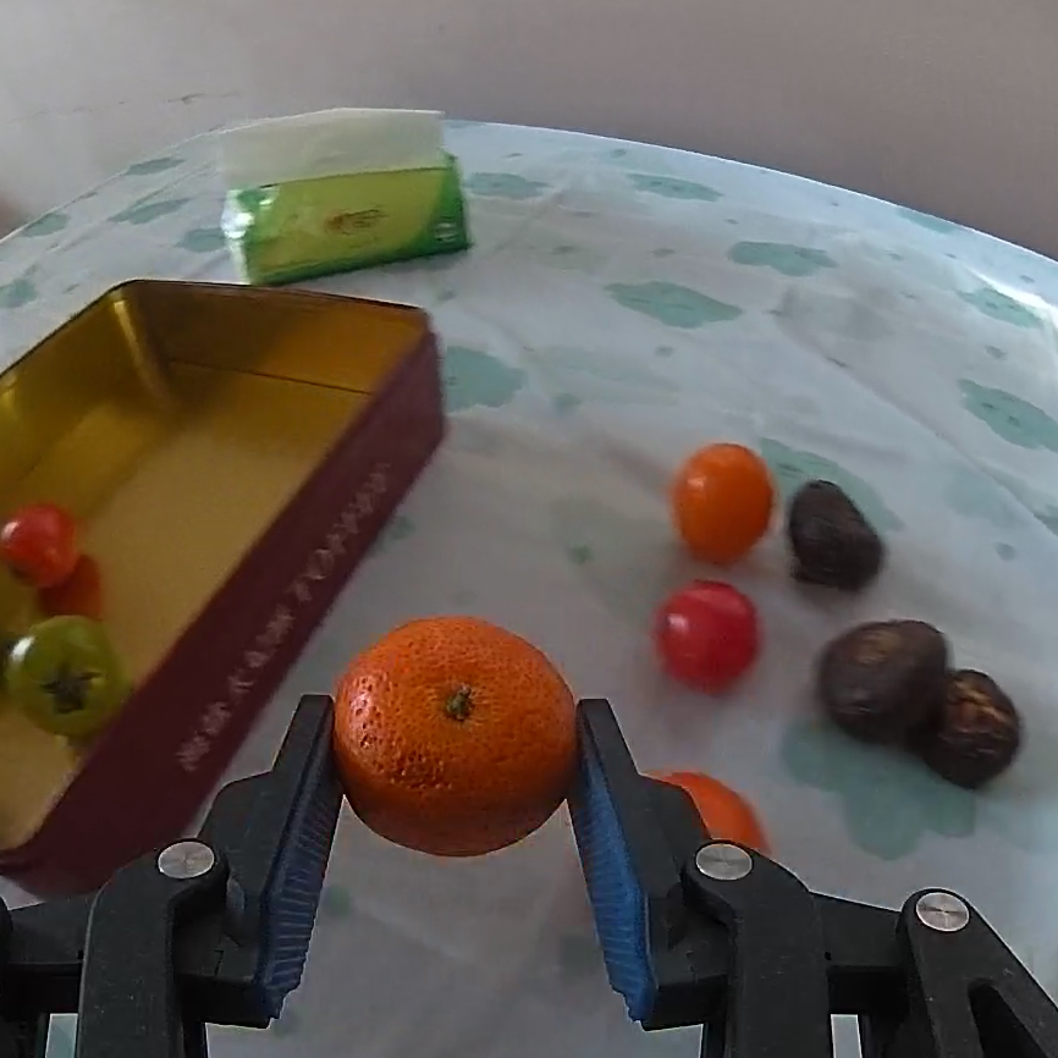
Which direction, left or right in the image, do you nudge the orange tomato at (722, 496) to move it nearer the tangerine at (457, 717)? left
Looking at this photo directly, which side of the picture is the orange tomato at (722, 496) on, left or right? right
To slide the small red tomato at (707, 623) horizontally in the image until it touches the tangerine at (457, 717), which way does the small red tomato at (707, 623) move, left or right? left
If the two objects were slid sideways until they lined up along the camera's line of sight, which would block the other from view, the tangerine at (457, 717) or the small red tomato at (707, 623)? the tangerine
A list sorted from nearest to farthest from the camera puts the small red tomato at (707, 623) before the tangerine at (457, 717). Is that order wrong or correct? wrong
